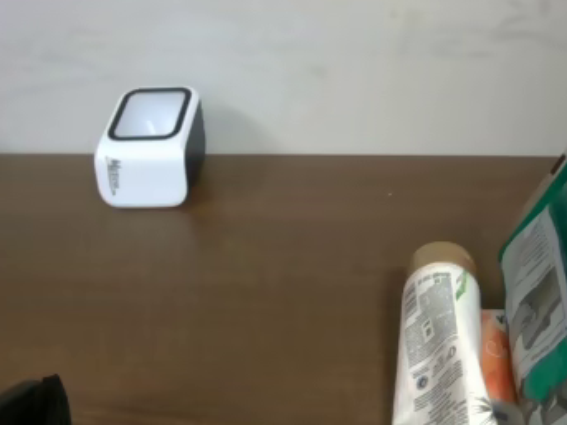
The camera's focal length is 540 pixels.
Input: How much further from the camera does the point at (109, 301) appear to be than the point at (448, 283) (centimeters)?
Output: about 10.0 cm
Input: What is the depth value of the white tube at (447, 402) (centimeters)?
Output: about 24.9 cm
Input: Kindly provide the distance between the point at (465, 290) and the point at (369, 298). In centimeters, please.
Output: about 9.3 cm
